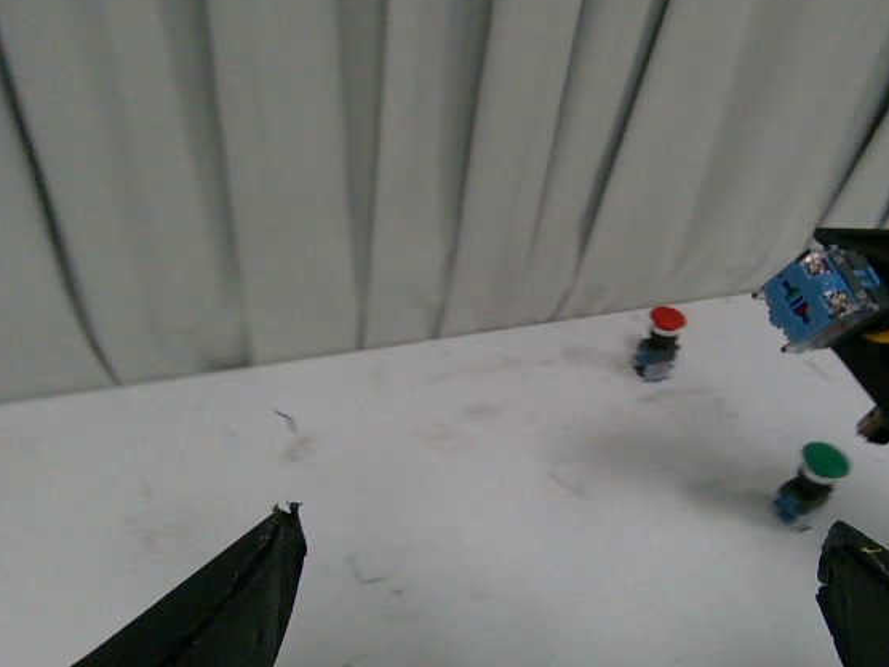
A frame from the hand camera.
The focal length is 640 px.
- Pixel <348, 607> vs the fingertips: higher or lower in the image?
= lower
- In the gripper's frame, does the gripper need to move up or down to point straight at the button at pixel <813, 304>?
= down
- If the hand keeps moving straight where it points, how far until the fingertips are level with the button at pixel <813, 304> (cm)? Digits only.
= 14.4
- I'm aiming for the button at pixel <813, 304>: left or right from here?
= right
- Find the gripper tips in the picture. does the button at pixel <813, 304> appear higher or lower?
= higher
